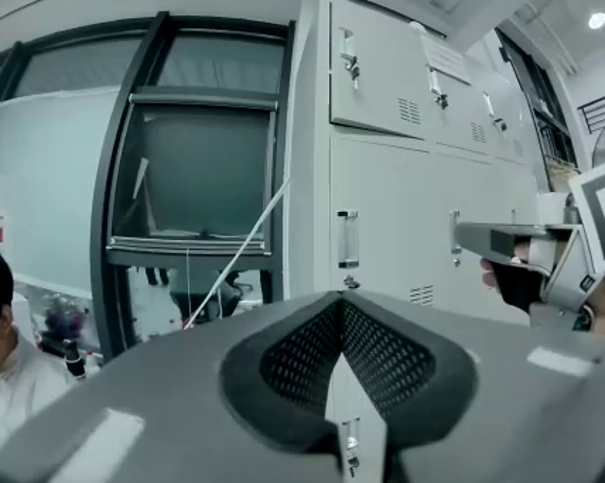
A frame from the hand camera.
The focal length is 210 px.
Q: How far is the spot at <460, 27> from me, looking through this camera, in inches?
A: 31.4
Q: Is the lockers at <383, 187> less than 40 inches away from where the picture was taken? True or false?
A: True.
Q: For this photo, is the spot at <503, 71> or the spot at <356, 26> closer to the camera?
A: spot at <356, 26>
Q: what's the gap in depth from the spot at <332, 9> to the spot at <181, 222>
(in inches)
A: 32.4
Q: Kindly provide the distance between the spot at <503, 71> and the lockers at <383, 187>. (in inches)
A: 99.2
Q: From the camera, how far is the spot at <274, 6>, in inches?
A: 34.1
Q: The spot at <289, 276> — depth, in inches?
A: 30.4
